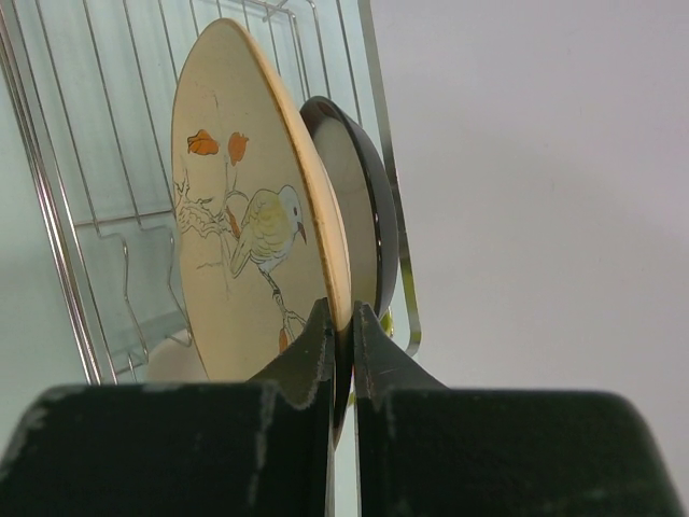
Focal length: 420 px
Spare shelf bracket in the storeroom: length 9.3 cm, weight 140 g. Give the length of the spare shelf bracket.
The spare shelf bracket is 9.3 cm long.
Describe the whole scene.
A black two-fingered gripper is holding the rim of a cream plate decorated with a bird, branches and orange leaves. Behind it is another, dark-rimmed dish, and a metal wire rack stands to the left. A plain pale surface fills the right side.
When you look at this photo, can you tell me which of the two, pixel (533,127) or pixel (18,99), is positioned farther away from the camera that took it?
pixel (533,127)
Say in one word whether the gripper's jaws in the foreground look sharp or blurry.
Blurry
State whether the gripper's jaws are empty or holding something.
Holding something
which one is more distant pixel (213,157) or pixel (540,85)
pixel (540,85)
Tell me the distance from the camera to the beige bird-patterned plate seen at (238,215). [inches]
7.7
